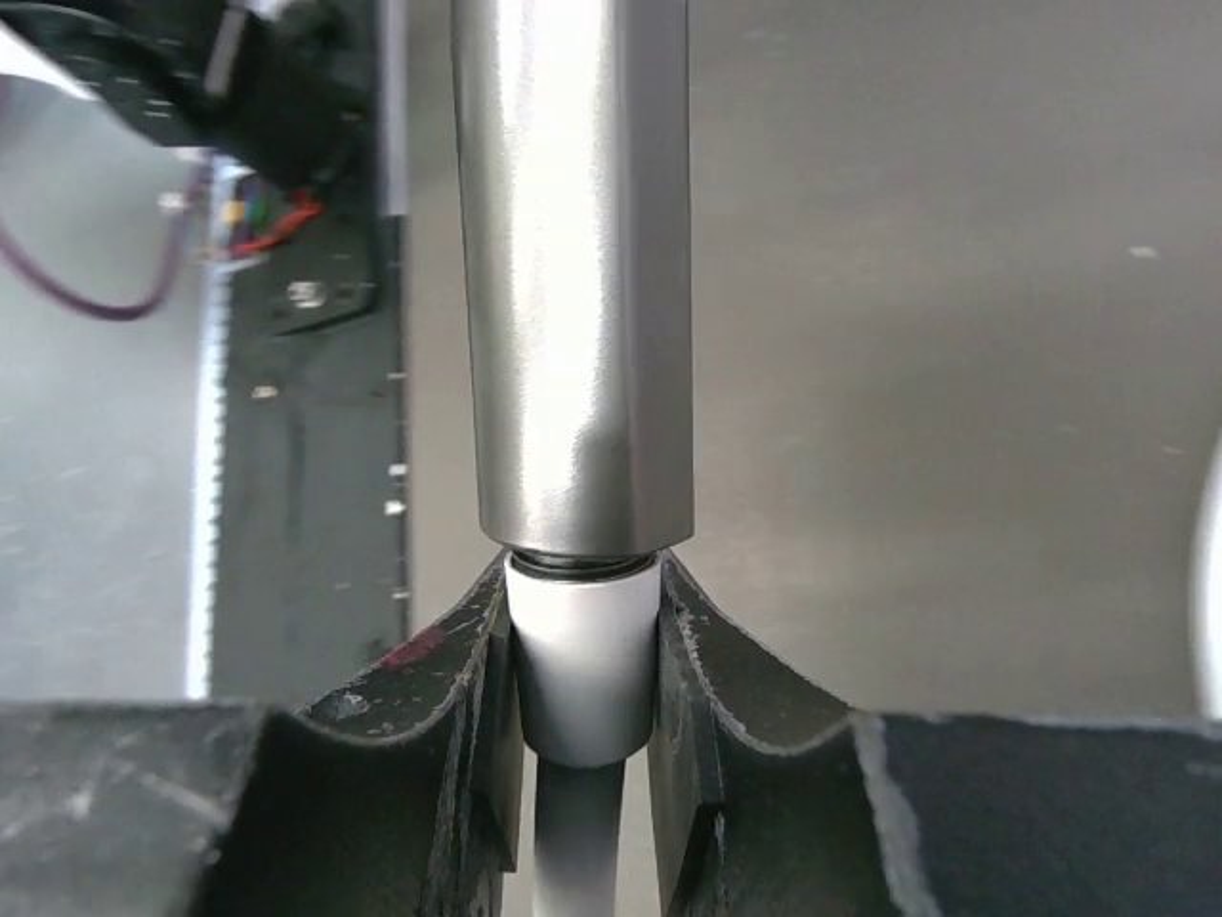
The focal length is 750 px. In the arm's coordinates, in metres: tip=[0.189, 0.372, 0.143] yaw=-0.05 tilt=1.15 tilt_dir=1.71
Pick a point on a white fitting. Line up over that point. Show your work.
White fitting: pixel (587, 635)
Spot straight below the gripper: (592, 566)
Offset right in the image ≈ 0.016 m
Offset up in the image ≈ -0.013 m
Image right, in the arm's axes = (cos(yaw), sin(yaw)) = (cos(-0.05), sin(-0.05)) = (0.999, -0.050)
Image up, in the arm's axes = (-sin(yaw), cos(yaw)) = (0.050, 0.999)
Move = offset right × image right + offset up × image up = 0.016 × (0.999, -0.050) + (-0.013) × (0.050, 0.999) = (0.015, -0.014) m
Target = tip + move = (0.189, 0.372) + (0.015, -0.014) = (0.204, 0.358) m
Distance to move = √(0.015² + (-0.014)²) = 0.021 m
Lined up already (within 0.02 m)? 0.021 ≥ 0.02, so no
